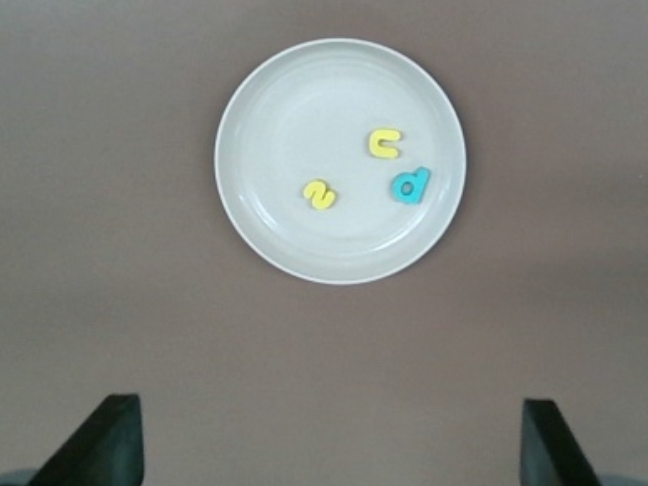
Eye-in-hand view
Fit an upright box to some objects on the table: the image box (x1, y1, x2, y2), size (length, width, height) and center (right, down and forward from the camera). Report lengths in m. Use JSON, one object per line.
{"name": "white plate", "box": [215, 38, 466, 284], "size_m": [0.195, 0.194, 0.015], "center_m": [0.014, -0.063, 0.525]}

